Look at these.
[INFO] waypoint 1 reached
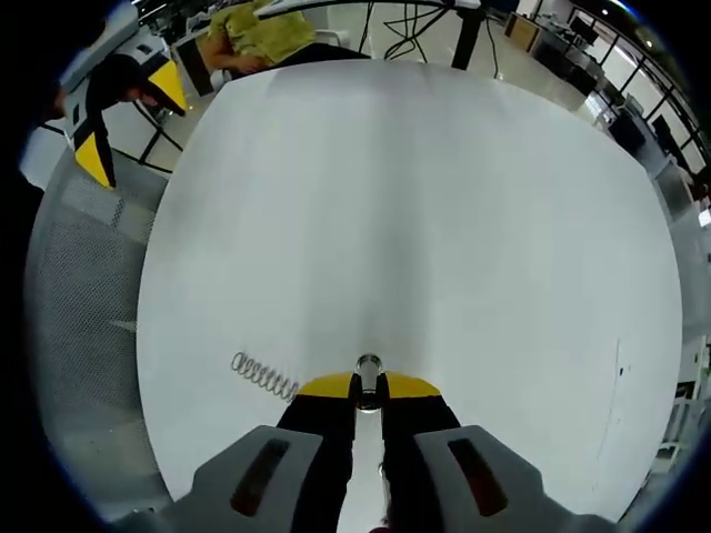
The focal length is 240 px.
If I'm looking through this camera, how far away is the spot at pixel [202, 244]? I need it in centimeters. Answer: 17.9 centimetres
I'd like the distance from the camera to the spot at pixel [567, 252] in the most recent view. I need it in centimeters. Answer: 18.1 centimetres
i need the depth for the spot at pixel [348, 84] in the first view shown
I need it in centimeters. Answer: 23.9 centimetres
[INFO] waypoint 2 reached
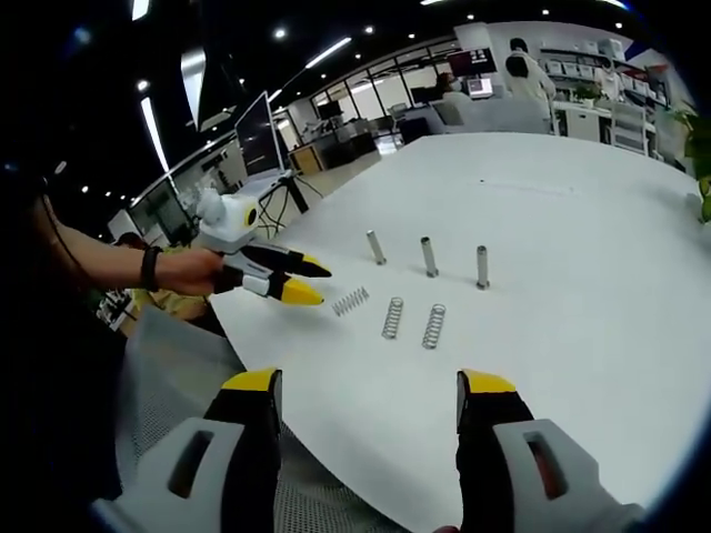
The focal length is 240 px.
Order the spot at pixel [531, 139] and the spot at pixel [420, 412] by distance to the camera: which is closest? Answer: the spot at pixel [420, 412]
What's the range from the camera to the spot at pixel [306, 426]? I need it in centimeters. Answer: 20.7 centimetres
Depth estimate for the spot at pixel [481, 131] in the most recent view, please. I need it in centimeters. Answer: 94.1 centimetres
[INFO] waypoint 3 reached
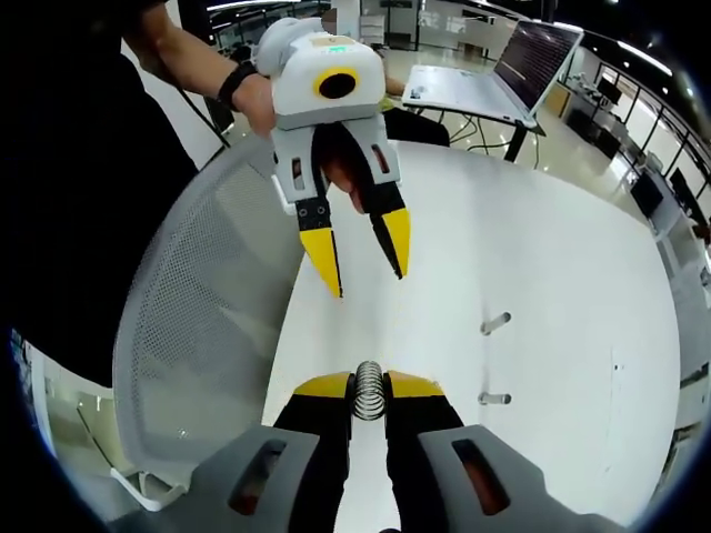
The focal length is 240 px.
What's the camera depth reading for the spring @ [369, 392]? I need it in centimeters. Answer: 10.7 centimetres
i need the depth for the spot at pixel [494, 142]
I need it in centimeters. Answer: 170.2 centimetres
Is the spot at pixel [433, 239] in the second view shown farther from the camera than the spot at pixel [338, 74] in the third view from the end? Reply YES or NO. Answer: YES
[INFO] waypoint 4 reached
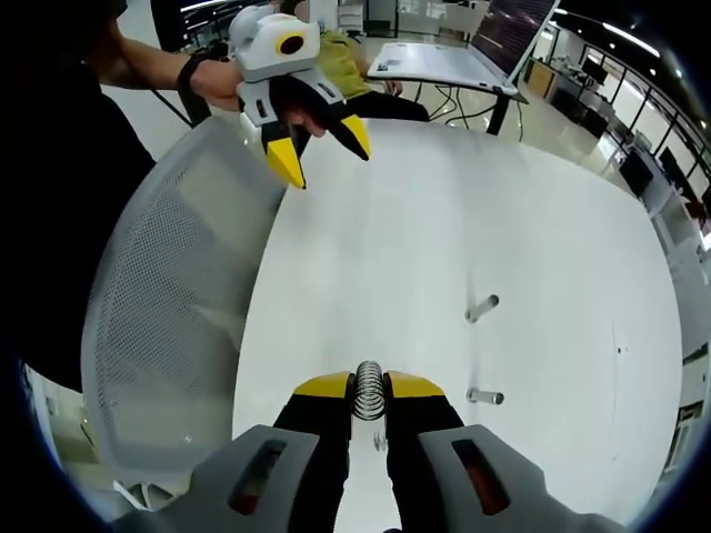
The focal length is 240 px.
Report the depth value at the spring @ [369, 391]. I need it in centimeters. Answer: 10.7 centimetres
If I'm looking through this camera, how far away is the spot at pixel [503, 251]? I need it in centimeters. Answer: 28.8 centimetres
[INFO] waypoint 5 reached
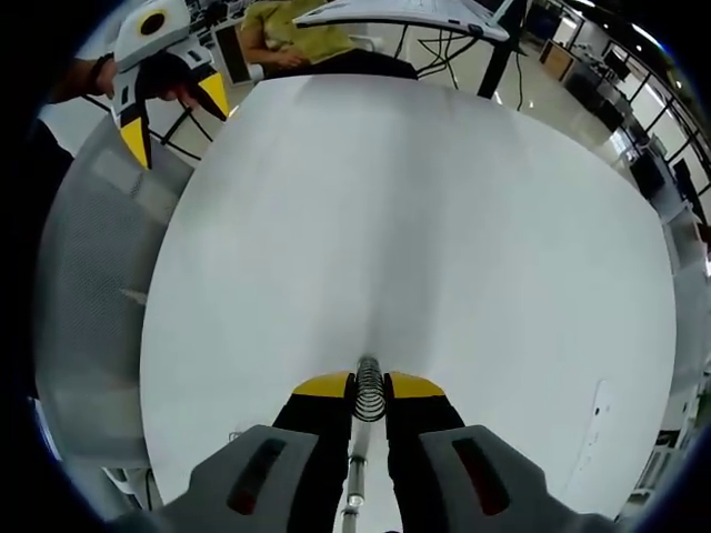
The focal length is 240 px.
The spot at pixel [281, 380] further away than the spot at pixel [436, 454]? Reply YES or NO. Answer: YES
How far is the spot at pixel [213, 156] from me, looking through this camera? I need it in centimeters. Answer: 24.2 centimetres
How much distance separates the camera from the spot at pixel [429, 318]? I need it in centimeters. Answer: 18.9 centimetres
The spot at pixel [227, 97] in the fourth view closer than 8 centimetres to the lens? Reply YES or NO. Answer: NO
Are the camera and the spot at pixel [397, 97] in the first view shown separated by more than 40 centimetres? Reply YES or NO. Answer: NO
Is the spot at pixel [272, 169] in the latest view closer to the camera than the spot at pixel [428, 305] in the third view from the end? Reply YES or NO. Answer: YES
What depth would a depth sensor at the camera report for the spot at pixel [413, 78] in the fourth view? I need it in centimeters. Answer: 29.3 centimetres
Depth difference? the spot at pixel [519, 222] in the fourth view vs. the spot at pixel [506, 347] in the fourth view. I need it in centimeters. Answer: 7.7 centimetres
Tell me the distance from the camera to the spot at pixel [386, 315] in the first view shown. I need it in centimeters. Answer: 16.5 centimetres
